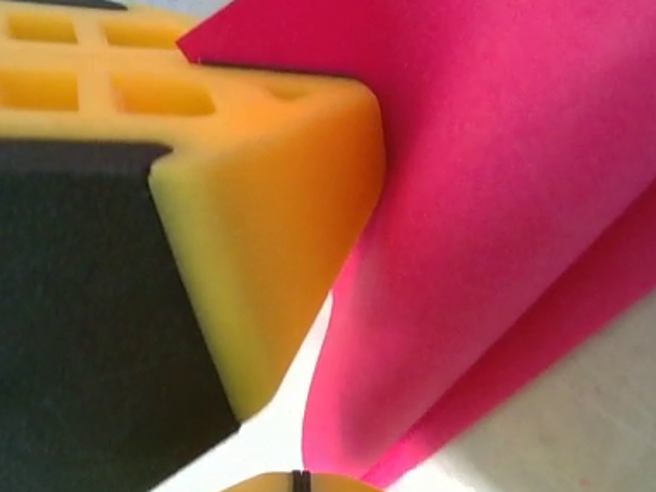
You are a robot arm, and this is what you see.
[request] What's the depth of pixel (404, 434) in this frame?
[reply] Approx. 9.8 cm.
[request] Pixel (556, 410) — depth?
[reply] Approx. 8.3 cm.
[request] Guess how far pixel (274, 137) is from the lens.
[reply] Approx. 6.4 cm.
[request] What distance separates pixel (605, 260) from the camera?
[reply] Approx. 7.0 cm.
